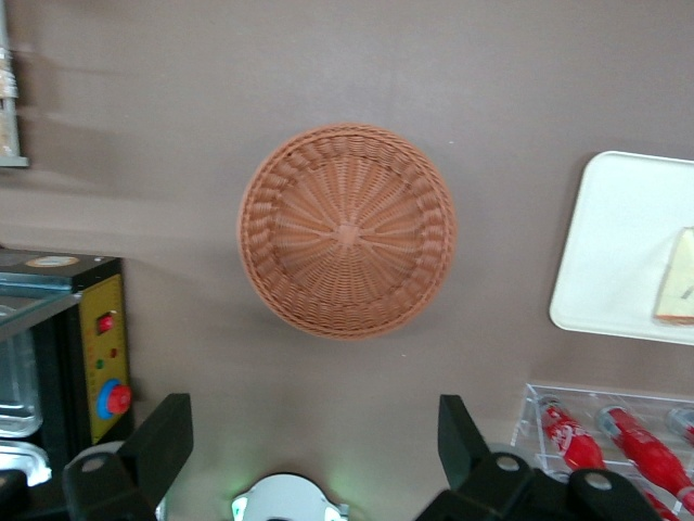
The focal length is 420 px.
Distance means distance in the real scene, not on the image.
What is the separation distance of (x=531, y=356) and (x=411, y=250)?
26.0 centimetres

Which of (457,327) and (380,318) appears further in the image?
(457,327)

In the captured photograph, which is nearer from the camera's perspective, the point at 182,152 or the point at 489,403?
the point at 182,152

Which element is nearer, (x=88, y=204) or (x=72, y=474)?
(x=72, y=474)

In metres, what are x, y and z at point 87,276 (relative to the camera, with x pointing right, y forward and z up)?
(-0.344, 0.548, -0.013)

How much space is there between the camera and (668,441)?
26.65 inches

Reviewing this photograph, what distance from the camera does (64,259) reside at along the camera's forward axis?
1.931 ft

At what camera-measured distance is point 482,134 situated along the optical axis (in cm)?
57.6

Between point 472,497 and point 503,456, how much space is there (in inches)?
0.86

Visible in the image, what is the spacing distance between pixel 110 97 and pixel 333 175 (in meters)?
0.33

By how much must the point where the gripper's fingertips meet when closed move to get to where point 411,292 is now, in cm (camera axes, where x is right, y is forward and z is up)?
(10.0, 43.7, 1.5)

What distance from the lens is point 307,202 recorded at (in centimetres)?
59.5

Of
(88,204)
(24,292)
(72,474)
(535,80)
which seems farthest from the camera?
(88,204)

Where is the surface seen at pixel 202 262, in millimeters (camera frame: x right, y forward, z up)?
(-222, 630, 6)

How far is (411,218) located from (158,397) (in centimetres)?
49.9

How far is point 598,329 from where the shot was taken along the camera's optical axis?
0.64 metres

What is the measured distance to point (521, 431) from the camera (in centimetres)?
68.2

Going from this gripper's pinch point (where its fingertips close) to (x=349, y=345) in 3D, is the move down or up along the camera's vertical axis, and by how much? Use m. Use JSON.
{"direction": "down", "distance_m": 0.071}

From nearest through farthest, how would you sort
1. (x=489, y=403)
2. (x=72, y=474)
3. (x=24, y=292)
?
1. (x=72, y=474)
2. (x=24, y=292)
3. (x=489, y=403)

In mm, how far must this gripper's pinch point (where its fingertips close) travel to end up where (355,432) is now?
576

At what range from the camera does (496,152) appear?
1.909 feet

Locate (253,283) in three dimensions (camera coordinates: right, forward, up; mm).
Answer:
(-132, 575, -24)

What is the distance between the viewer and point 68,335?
525mm

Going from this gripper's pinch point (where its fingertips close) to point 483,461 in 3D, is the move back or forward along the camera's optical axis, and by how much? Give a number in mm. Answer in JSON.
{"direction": "back", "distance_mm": 57}

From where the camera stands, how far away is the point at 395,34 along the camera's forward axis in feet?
1.80

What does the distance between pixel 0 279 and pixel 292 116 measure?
42.0 cm

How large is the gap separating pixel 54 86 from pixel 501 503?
71.8 cm
